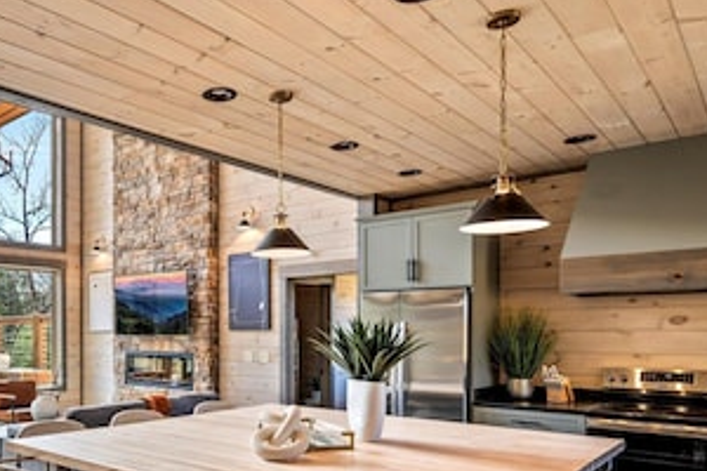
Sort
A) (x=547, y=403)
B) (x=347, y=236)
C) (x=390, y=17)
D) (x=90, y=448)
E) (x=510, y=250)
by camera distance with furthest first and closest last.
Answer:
(x=347, y=236), (x=510, y=250), (x=547, y=403), (x=390, y=17), (x=90, y=448)

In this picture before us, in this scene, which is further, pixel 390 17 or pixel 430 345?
pixel 430 345

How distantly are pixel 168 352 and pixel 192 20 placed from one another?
5346 mm

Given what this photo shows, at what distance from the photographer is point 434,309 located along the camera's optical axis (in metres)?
4.81

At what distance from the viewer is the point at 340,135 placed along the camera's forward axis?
387cm

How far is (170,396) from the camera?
5769mm

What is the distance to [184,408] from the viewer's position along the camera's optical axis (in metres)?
5.40

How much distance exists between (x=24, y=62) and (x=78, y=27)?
0.41 meters

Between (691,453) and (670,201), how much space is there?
148 centimetres

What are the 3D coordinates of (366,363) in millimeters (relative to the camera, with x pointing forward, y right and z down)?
(2529, 35, 519)

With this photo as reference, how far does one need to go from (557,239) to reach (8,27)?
3.97 m

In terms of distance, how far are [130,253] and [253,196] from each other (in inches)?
75.6

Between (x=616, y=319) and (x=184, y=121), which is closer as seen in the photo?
(x=184, y=121)

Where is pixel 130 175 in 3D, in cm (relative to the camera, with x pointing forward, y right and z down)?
(778, -287, -78)

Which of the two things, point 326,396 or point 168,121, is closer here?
point 168,121

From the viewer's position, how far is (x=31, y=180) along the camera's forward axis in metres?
7.97

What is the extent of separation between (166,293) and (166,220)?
888mm

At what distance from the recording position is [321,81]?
10.0ft

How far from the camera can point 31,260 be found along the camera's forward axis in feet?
24.9

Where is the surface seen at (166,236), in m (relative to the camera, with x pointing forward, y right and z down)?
(7.28, -2.26, 0.01)

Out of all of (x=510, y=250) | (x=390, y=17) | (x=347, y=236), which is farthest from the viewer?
(x=347, y=236)

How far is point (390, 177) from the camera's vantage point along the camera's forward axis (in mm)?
4969

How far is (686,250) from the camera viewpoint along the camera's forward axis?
14.1ft
